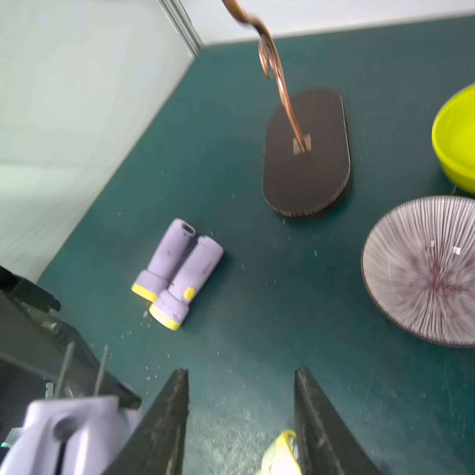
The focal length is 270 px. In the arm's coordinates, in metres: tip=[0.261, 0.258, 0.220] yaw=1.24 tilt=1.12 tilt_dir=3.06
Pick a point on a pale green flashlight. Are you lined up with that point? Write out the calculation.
Pale green flashlight: pixel (280, 453)
Spot straight below the gripper: (340, 411)
Gap right in the picture ≈ -0.046 m
Gap up in the picture ≈ -0.029 m
Picture right, in the arm's axes = (cos(yaw), sin(yaw)) = (cos(1.24), sin(1.24)) = (0.325, 0.946)
Picture up, in the arm's axes = (-sin(yaw), cos(yaw)) = (-0.946, 0.325)
Move = gap right · picture right + gap up · picture up = -0.046 · (0.325, 0.946) + (-0.029) · (-0.946, 0.325) = (0.012, -0.053) m
New position = tip + move = (0.261, 0.258) + (0.012, -0.053) = (0.273, 0.205) m
Distance to move = √(0.012² + (-0.053)²) = 0.054 m
Lined up (within 0.02 m)? 0.054 ≥ 0.02, so no
